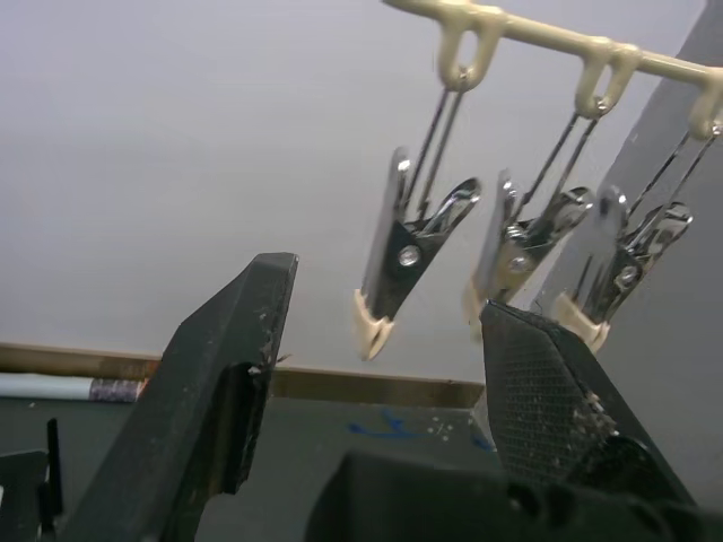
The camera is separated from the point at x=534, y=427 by 3.0 inches.
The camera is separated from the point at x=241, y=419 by 2.8 inches.
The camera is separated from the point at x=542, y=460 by 2.8 inches.
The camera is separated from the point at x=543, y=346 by 3.2 inches.
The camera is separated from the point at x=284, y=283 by 3.2 inches.
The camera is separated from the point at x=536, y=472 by 2.9 inches.
